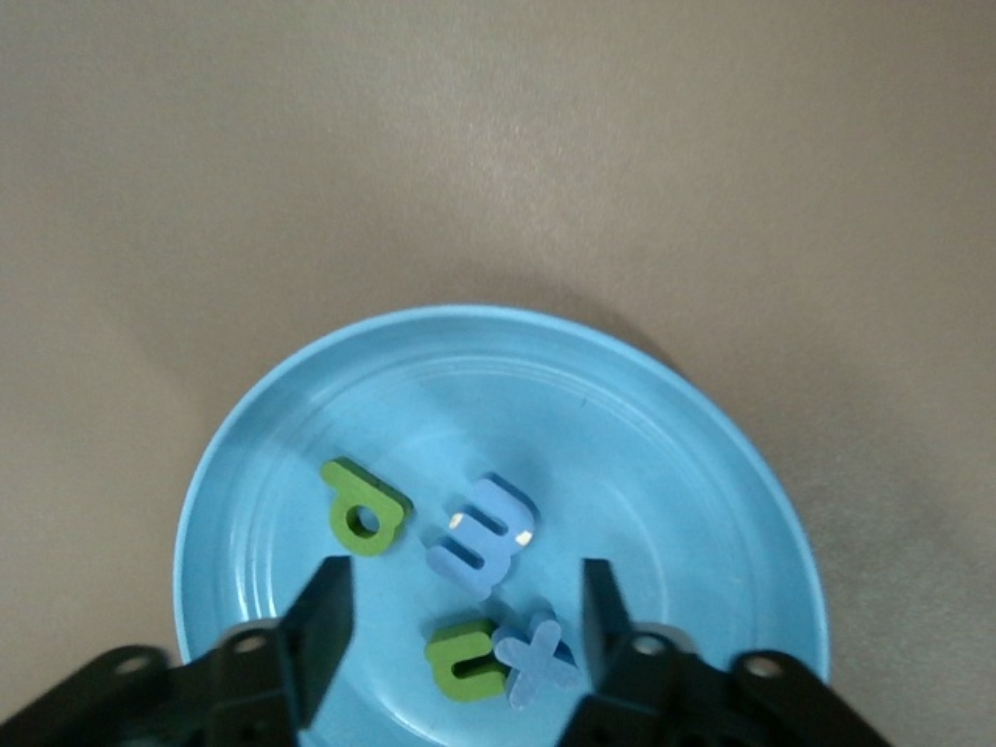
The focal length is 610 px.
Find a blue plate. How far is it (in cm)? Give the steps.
Pixel: (441, 397)
Edge pixels: (179, 526), (799, 526)
Size in the image = 799 - 179 = 620 px
Physical size: about 18.6 cm
Distance from the camera = focal length * physical size / size in the image = 610 * 18.6 / 620 = 18.3 cm
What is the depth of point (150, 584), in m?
0.23
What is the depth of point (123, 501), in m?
0.22
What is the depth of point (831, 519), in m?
0.18
